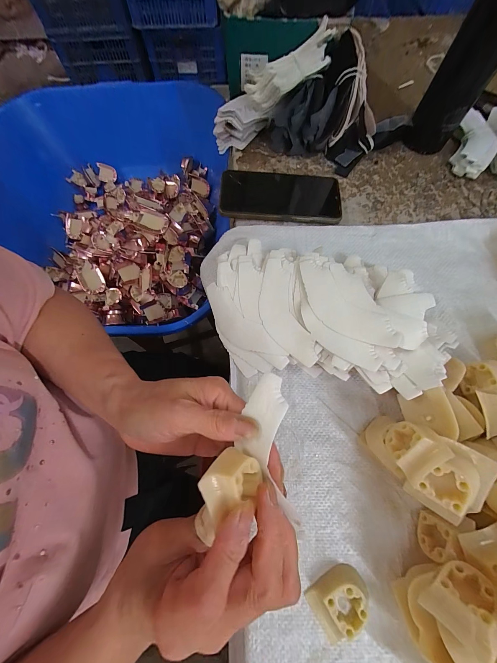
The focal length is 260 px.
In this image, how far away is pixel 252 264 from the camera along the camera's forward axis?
0.285 meters

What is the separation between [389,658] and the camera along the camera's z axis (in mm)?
204

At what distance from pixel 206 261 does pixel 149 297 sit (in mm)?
180

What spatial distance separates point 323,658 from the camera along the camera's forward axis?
20.2cm

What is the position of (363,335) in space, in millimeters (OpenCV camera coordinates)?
(105, 4, 237)

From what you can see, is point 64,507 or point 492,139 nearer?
point 64,507

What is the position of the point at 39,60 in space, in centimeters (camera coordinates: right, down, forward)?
(-127.4, -165.0, 158.1)

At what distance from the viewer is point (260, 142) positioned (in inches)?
15.88

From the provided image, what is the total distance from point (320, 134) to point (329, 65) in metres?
0.100

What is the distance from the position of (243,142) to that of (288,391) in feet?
1.269

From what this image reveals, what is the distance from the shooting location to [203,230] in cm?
52.1

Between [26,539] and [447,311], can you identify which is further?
[447,311]

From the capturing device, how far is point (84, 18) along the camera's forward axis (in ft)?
3.725

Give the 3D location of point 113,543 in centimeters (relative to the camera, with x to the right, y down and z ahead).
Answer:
(-13.5, 21.2, 26.1)

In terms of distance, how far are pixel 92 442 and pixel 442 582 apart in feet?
0.982

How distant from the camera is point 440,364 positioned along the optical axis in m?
0.225

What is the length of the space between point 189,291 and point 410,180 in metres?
0.392

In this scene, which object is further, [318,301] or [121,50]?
[121,50]

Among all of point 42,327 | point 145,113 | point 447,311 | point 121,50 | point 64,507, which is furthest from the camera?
point 121,50

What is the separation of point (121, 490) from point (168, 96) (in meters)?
0.809

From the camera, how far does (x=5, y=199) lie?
615 millimetres

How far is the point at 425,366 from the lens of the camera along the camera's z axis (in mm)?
227

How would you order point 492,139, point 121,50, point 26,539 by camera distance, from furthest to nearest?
point 121,50
point 492,139
point 26,539
